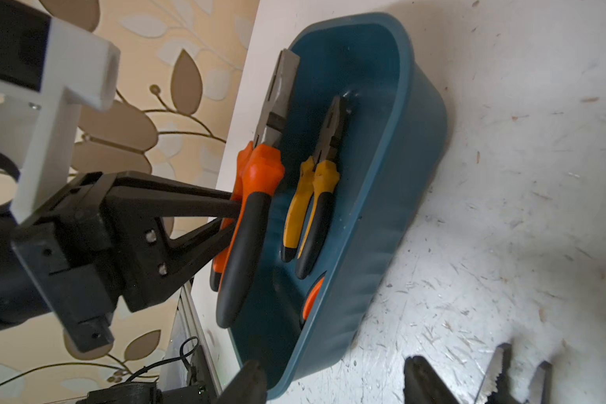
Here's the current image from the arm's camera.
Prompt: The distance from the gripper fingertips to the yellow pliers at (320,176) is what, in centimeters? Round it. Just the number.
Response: 17

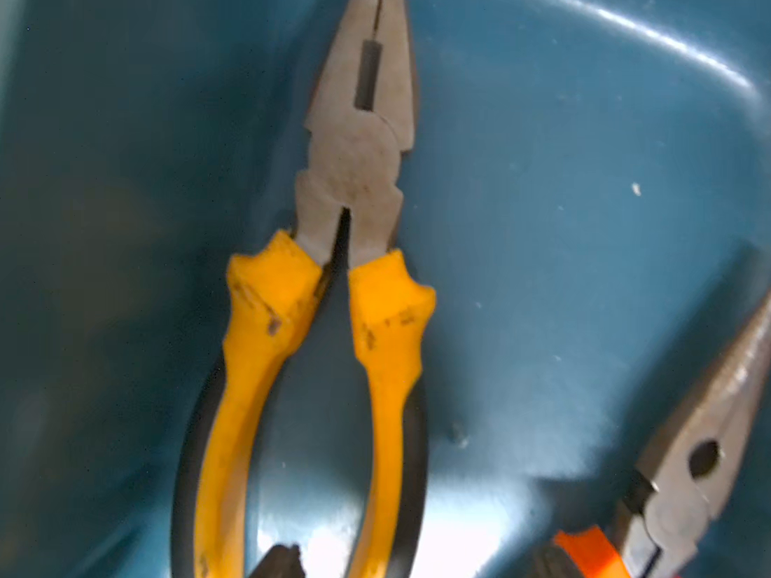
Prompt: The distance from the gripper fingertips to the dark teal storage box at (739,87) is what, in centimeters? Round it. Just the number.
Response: 13

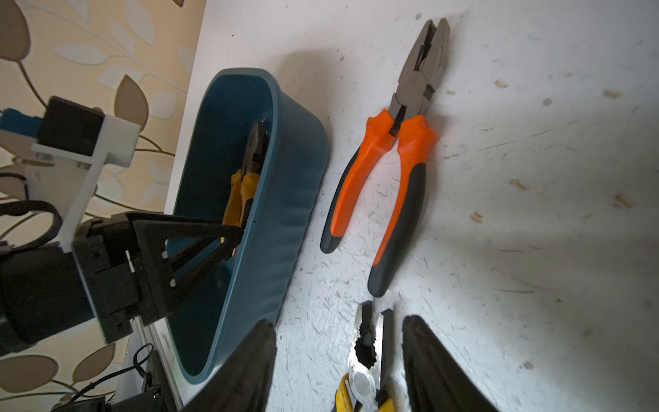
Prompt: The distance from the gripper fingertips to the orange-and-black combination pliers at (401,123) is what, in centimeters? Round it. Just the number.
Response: 11

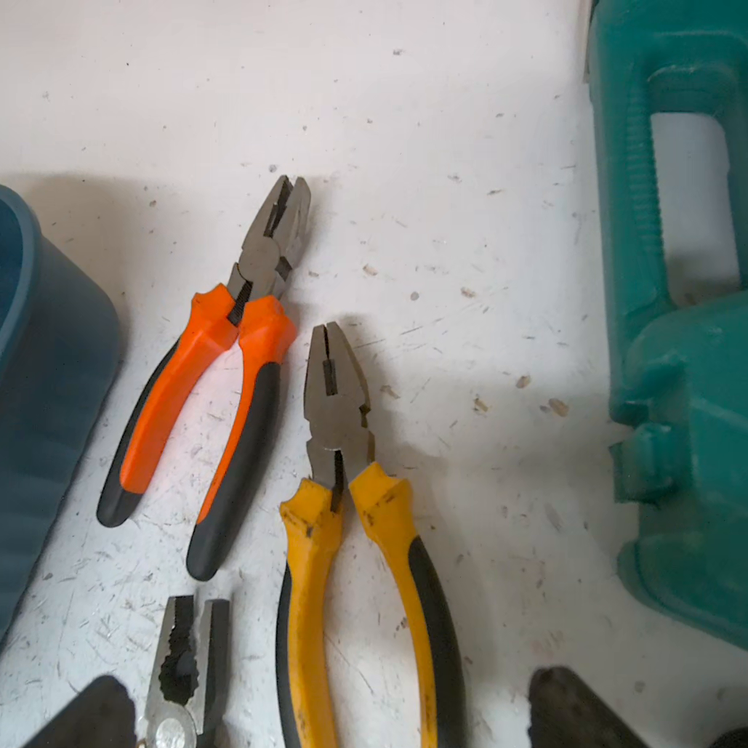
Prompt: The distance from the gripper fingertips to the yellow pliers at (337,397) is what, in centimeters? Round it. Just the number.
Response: 11

